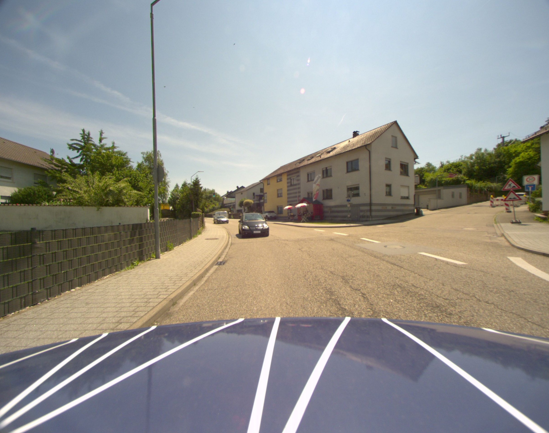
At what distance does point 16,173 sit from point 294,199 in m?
30.8

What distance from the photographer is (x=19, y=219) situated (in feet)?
44.0

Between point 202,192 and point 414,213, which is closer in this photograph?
point 202,192

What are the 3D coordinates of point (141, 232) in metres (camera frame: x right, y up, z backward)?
(-4.11, -0.49, -6.49)

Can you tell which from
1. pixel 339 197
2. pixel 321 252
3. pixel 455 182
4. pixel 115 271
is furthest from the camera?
pixel 455 182

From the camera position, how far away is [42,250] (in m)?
3.65

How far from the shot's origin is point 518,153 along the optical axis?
47.7 metres

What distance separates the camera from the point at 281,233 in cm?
1579

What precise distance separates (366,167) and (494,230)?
11.1 metres

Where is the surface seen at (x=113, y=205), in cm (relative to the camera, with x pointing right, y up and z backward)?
(-1137, 78, -1486)

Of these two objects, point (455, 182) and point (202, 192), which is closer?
point (202, 192)

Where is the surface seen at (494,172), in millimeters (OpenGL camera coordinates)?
(55953, 11149, -51128)

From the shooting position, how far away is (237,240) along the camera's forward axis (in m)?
12.9

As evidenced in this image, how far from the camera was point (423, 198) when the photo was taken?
3215 cm

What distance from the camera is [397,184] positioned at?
22.6 m

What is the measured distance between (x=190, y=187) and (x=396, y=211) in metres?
24.1

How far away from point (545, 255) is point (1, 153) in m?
37.3

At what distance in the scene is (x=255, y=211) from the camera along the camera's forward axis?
164ft

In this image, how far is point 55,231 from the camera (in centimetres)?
1371

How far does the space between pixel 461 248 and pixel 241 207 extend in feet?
188

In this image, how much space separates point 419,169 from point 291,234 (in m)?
79.2

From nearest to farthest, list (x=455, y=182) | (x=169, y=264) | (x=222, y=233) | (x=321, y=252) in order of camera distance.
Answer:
(x=169, y=264), (x=321, y=252), (x=222, y=233), (x=455, y=182)

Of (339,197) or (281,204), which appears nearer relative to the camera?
(339,197)
